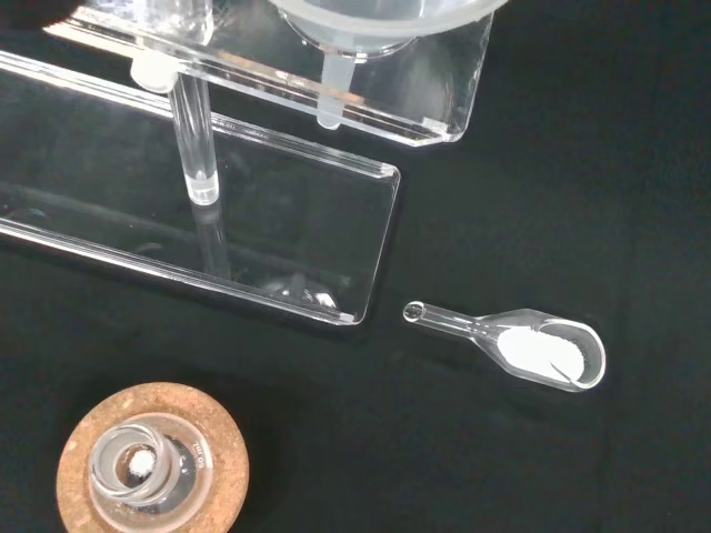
[request] How far do you reckon the surface at column 509, row 180 is from the funnel at column 378, row 21, in centimetres? Round it. Digits only.
[reply] 25
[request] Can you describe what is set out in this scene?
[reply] Several pieces of clear labware sit on a dark surface. A glass flask with some white material inside rests on a cork ring, and a clear scoop-like vessel holding white powder lies to the right. At the top is a clear plastic stand holding a translucent funnel, with a clear tube beside it.
[request] What's the depth to the funnel at column 378, row 21, in centimetres? Round it. Digits only.
[reply] 16
[request] depth of the surface at column 477, row 324
[centimetres] Round it. Digits only.
[reply] 35
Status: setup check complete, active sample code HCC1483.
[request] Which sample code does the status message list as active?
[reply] HCC1483
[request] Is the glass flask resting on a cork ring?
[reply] Yes, it is.
